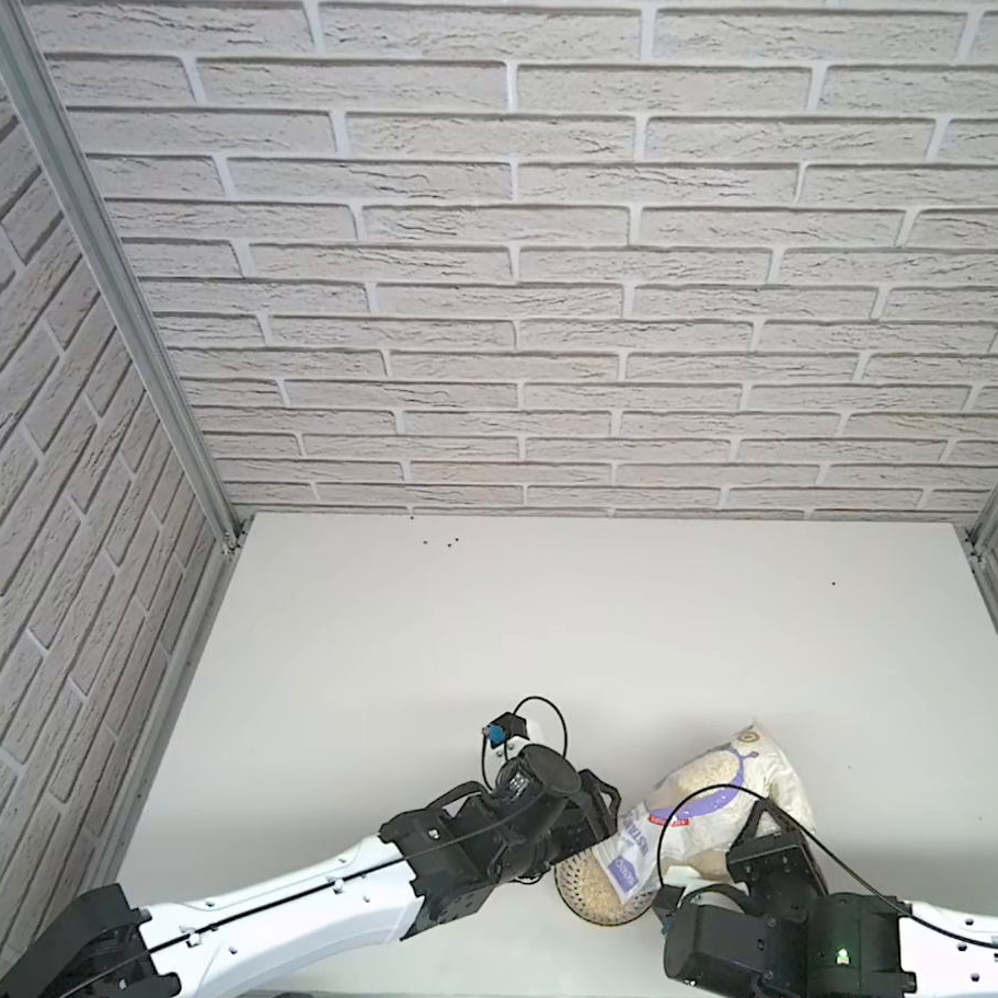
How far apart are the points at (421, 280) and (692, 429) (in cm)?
41.8
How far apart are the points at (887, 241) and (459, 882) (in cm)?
83.8
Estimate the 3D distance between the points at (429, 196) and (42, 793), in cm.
76.2
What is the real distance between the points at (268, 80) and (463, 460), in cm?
50.7
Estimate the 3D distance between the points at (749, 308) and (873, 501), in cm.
41.3
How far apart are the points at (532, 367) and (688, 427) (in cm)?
23.7
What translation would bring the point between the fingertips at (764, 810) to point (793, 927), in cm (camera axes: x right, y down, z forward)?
-2.3, 4.0, -17.8
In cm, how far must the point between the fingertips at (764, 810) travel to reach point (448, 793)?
30.9
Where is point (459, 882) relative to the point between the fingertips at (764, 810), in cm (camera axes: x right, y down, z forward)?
-26.8, 0.7, -18.0
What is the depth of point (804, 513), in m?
1.247
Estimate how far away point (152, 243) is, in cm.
92.0
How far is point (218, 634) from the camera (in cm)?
111.9
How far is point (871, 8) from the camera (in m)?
0.741
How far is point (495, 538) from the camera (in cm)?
123.1
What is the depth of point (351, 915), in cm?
52.3
